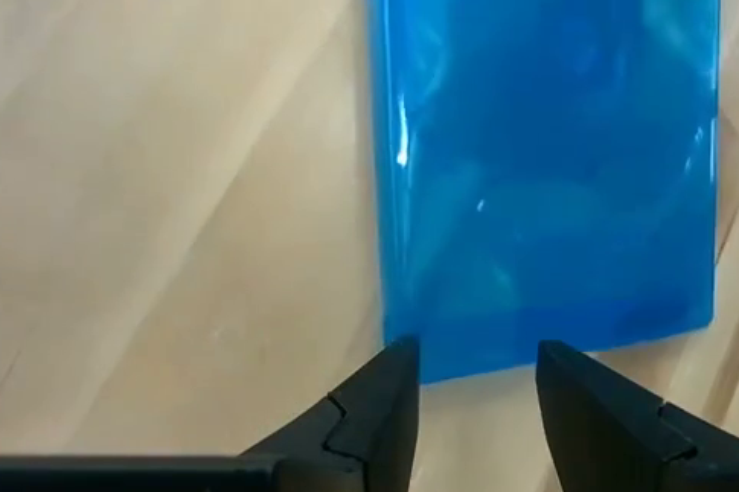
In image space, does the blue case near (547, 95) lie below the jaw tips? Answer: no
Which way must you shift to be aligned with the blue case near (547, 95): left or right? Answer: right
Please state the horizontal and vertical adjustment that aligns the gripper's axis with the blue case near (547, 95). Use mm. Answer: right by 22 and up by 56
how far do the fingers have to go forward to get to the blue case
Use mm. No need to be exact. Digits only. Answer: 67
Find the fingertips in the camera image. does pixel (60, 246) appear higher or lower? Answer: higher
